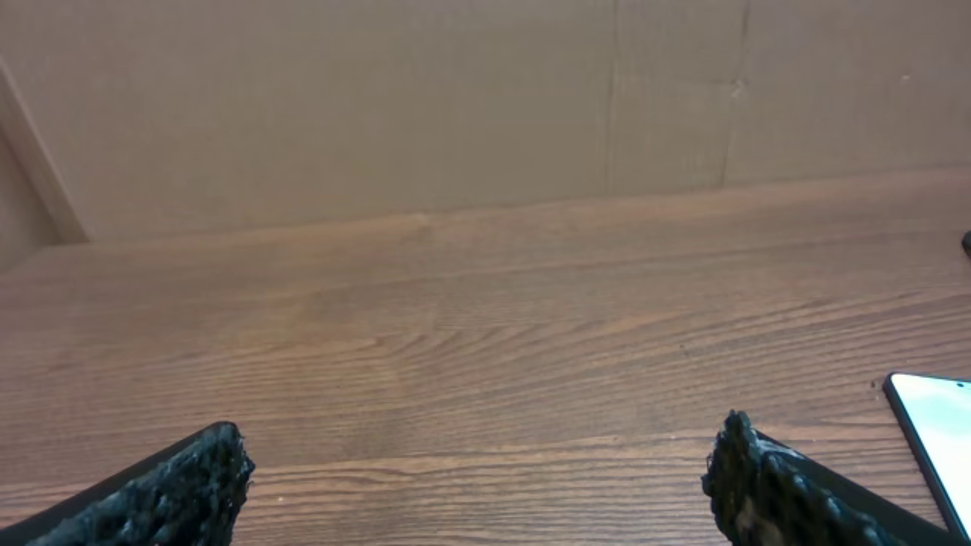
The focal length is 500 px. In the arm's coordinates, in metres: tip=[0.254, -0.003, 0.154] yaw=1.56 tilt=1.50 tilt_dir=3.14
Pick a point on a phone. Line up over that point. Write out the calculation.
Phone: pixel (929, 399)
Spot straight below the gripper: below the image
Offset right in the image ≈ 0.254 m
Offset up in the image ≈ 0.149 m
Image right, in the arm's axes = (cos(yaw), sin(yaw)) = (cos(1.56), sin(1.56)) = (0.011, 1.000)
Image up, in the arm's axes = (-sin(yaw), cos(yaw)) = (-1.000, 0.011)
Move = offset right × image right + offset up × image up = 0.254 × (0.011, 1.000) + 0.149 × (-1.000, 0.011) = (-0.146, 0.256) m
Goal = tip + move = (0.254, -0.003) + (-0.146, 0.256) = (0.108, 0.253) m
Distance to move = √((-0.146)² + 0.256²) = 0.295 m
Lined up to begin with (within 0.02 m)? 0.295 ≥ 0.02, so no
